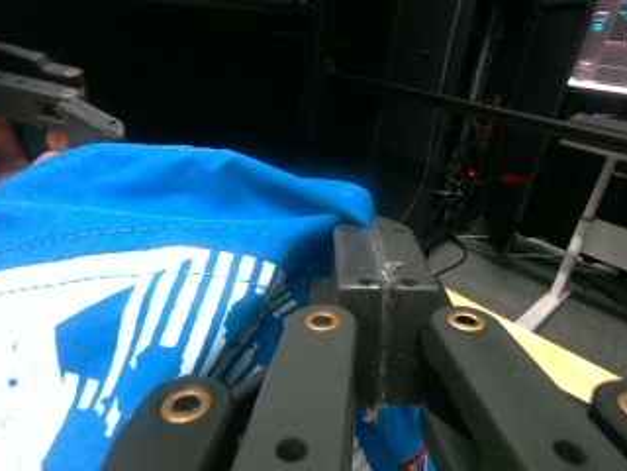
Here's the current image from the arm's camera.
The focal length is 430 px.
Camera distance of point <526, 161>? About 168.3 cm.
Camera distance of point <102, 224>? About 10.8 cm.
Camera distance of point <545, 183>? About 184.4 cm.
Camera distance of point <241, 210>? About 13.3 cm.
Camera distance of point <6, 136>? About 22.2 cm.
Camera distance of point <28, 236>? About 10.4 cm.
